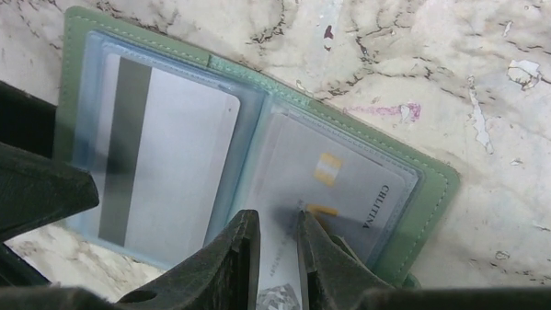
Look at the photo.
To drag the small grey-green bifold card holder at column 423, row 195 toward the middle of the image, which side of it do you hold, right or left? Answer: Left.
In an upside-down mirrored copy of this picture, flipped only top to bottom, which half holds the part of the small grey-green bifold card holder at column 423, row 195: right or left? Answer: Right.
